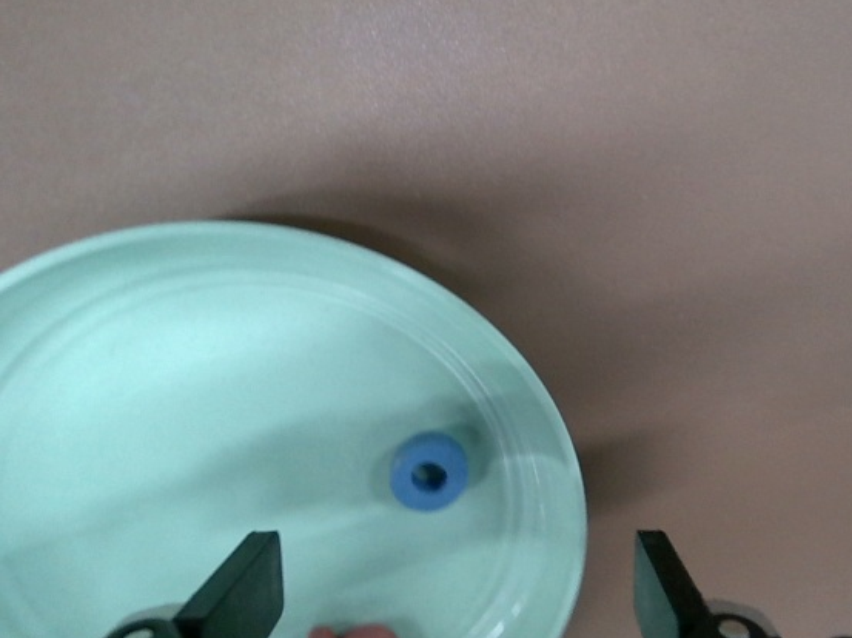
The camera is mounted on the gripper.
Pointing the fingers straight at the green plate at <213, 381> calls for a shift of 0.072 meters left and 0.043 meters up.
The axial distance from the jaws to the green plate at <213, 381> is 0.012 meters.
